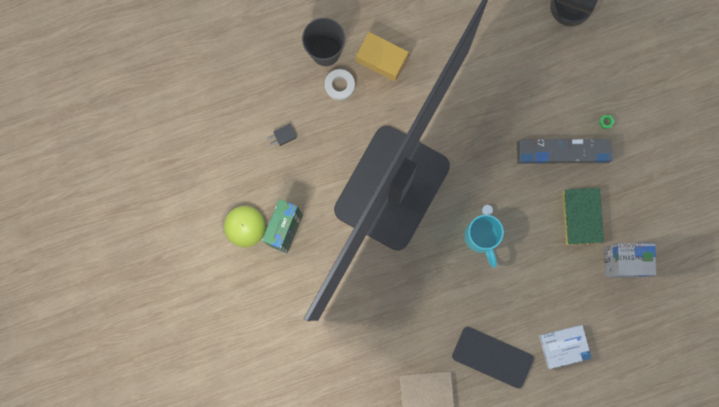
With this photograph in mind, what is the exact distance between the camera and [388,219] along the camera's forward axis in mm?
2206

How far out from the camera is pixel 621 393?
7.137 ft

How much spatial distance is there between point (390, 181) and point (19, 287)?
826mm

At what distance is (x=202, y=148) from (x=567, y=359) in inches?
33.66

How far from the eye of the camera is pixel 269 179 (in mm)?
2227

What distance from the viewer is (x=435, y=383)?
84.94 inches

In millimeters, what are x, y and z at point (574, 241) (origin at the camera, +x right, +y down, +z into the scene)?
(432, 76, 2182)

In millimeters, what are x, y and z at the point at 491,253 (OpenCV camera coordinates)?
(259, 97, 2127)

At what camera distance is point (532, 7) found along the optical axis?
7.417 ft

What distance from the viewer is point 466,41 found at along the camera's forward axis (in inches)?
74.09

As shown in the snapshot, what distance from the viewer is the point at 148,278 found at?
220.8 cm

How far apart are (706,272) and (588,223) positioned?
26.4 cm

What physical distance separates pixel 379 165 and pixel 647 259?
22.09 inches

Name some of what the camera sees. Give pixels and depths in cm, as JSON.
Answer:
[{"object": "box", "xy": [282, 226], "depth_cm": 204.0}]

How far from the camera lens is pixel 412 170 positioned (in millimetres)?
1944
